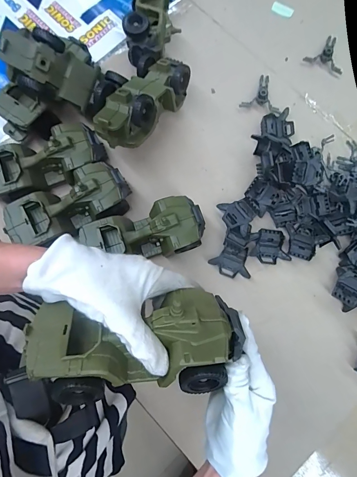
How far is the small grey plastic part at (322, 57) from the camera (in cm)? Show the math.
Edges: (302, 58), (342, 73)
Real size ≈ 8.0 cm
Size in the image = sqrt((342 - 302)^2 + (73 - 58)^2) = 43 px
Focal length ≈ 320 px
Depth = focal length * real size / size in the image = 320 * 8.0 / 43 = 59.5 cm
